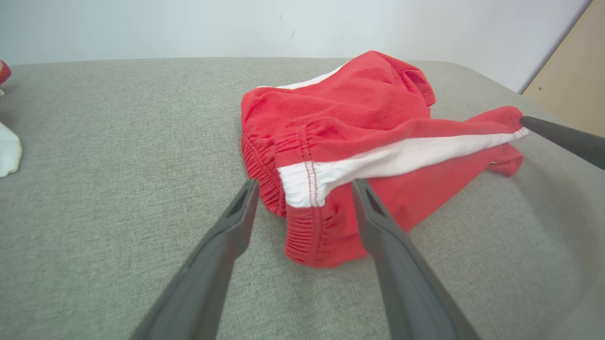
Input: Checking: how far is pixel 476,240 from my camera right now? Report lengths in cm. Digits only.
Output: 19.3
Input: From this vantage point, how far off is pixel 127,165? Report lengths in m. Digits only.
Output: 0.173
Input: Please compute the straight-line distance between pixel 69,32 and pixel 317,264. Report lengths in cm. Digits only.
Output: 59.1
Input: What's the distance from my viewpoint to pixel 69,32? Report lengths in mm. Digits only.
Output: 387
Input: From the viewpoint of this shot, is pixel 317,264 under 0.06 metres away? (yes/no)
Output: no
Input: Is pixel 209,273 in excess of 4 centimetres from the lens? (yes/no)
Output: yes
